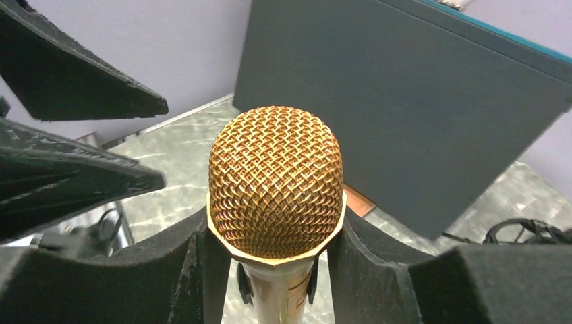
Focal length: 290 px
Input: is the camera less than 9 centimeters away from point <38, 47>
Output: Nope
Input: Guess how far point <253, 268> is from the lens.
Output: Point <253, 268> sits about 9.8 centimeters away.
Input: Let me know the depth of point <365, 224>.
Output: Its depth is about 9.9 centimeters.
Input: What's the camera depth reading for point <369, 124>?
Output: Close to 43.9 centimeters.
Input: Point <100, 116> vs point <193, 179>: is the first one farther from the camera?
Output: Nope
Input: I need to know if point <428, 74> is closer than 71 centimeters to the camera.
Output: Yep
